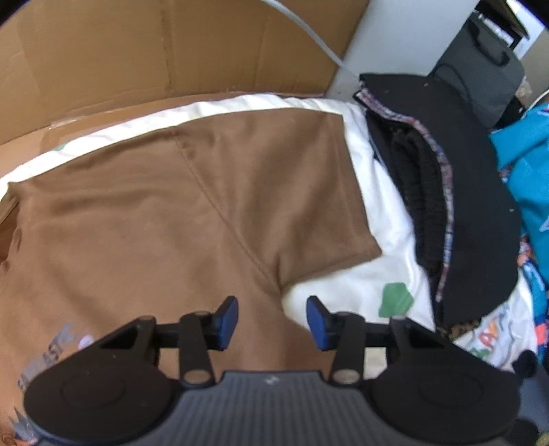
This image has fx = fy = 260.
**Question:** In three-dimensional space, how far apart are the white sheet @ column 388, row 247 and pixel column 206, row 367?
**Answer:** roughly 217 millimetres

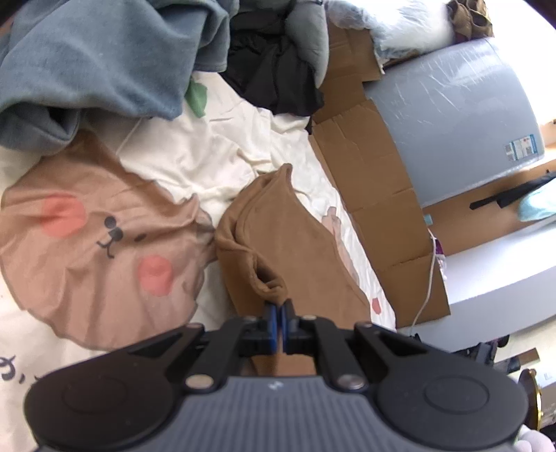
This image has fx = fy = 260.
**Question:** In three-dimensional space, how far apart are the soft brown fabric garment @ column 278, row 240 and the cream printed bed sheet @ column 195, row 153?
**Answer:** roughly 148 millimetres

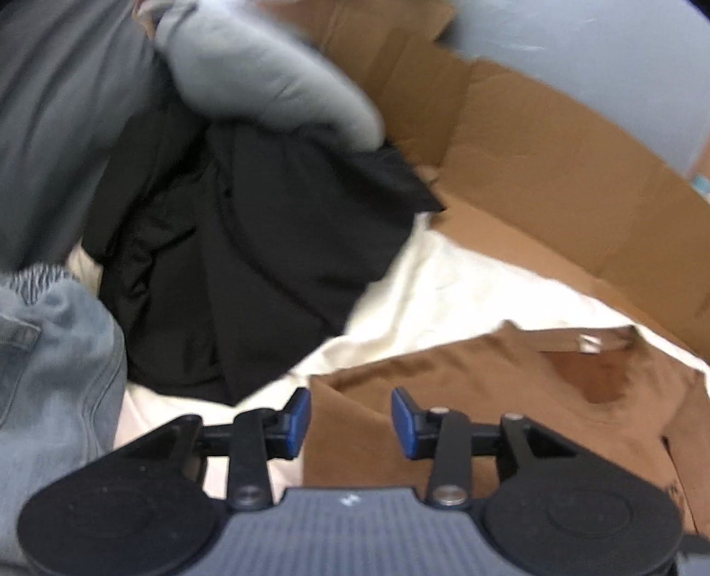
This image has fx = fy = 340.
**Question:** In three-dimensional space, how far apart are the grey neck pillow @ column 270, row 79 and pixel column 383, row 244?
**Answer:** roughly 154 millimetres

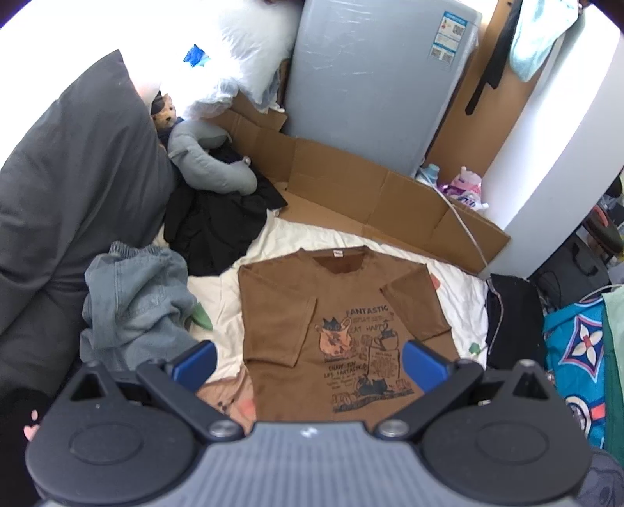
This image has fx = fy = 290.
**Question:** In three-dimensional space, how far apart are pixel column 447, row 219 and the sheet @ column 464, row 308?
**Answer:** roughly 267 millimetres

